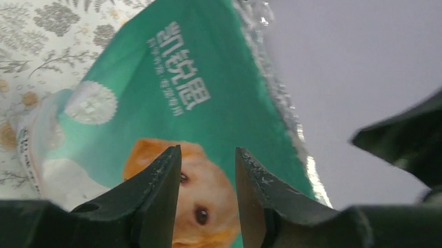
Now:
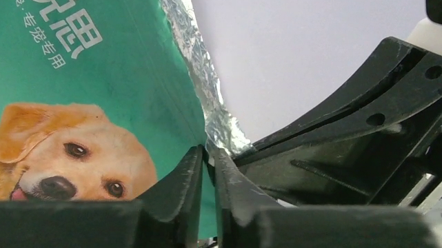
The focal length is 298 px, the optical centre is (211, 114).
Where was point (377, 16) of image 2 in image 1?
out of view
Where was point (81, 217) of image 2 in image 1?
on the gripper
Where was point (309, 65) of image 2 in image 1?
hidden
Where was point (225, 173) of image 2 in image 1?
on the gripper
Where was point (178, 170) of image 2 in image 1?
on the gripper
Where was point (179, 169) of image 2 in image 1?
on the gripper
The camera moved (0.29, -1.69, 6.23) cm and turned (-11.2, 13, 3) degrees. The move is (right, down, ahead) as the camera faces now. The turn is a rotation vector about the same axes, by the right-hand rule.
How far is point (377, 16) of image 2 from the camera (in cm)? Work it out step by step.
Match in image 1: out of view, so can't triangulate
Depth by eye ≈ 70.2 cm
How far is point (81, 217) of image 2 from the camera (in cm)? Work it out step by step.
Match in image 1: it moves with the camera, so can't triangulate
Depth by eye ≈ 3.3 cm
